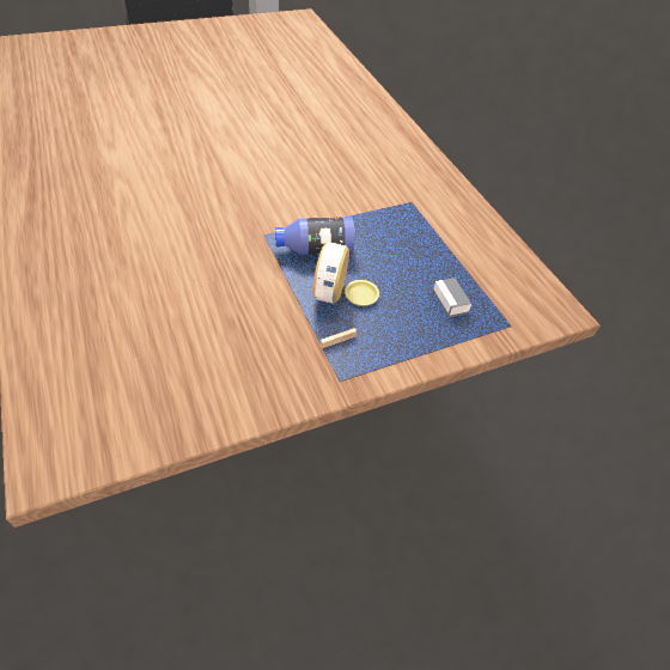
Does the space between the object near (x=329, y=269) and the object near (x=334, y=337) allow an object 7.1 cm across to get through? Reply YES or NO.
NO
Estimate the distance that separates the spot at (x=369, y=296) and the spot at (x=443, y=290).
11.1 cm
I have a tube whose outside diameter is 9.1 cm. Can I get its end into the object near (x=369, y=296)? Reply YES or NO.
NO
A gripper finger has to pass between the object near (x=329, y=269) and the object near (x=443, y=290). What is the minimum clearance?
13.6 cm
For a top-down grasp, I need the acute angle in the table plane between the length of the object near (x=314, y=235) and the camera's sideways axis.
7 degrees
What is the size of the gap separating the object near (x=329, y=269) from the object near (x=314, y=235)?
2.7 cm
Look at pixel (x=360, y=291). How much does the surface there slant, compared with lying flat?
3 degrees
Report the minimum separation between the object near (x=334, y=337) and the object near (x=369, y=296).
5.1 cm
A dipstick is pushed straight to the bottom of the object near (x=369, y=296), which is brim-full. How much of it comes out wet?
0.6 cm
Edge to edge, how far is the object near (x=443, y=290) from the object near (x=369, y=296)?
8.7 cm
